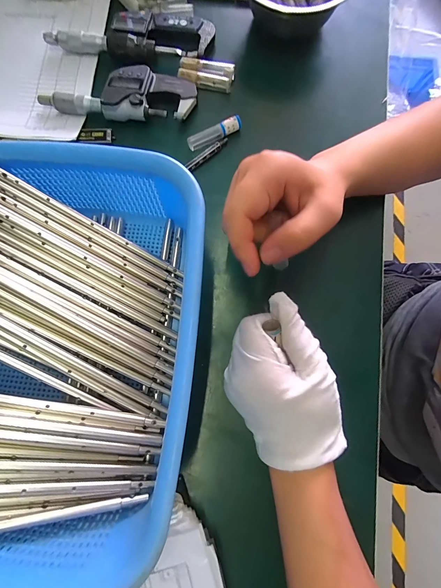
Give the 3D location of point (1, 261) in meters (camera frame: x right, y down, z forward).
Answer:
(-0.163, -0.025, 0.204)

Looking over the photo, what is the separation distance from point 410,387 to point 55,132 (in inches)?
17.65

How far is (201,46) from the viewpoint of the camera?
29.2cm

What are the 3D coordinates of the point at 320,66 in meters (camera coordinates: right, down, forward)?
(0.112, -0.257, 0.308)

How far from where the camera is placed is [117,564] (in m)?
0.170

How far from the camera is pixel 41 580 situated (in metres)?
0.163

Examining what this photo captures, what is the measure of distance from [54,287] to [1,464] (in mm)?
125

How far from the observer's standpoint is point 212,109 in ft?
1.004

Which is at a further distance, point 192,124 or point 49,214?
point 192,124

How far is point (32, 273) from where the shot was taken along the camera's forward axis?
21.0 cm

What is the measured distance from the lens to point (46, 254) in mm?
214

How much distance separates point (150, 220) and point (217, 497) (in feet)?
0.821

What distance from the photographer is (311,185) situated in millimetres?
174

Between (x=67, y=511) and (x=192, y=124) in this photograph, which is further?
(x=192, y=124)

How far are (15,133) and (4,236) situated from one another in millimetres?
152

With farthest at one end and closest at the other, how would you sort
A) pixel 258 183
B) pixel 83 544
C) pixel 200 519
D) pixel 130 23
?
pixel 130 23 > pixel 200 519 > pixel 83 544 > pixel 258 183

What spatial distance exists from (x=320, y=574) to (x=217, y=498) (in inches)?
3.27

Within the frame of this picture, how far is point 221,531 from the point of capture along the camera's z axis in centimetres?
21.5

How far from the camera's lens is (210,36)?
296mm

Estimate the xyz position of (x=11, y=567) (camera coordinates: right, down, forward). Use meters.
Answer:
(-0.128, 0.168, 0.167)

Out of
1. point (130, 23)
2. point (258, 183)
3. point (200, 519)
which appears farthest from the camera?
point (130, 23)

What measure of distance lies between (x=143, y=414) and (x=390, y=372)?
0.876 ft

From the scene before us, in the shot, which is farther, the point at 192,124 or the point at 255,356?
the point at 192,124
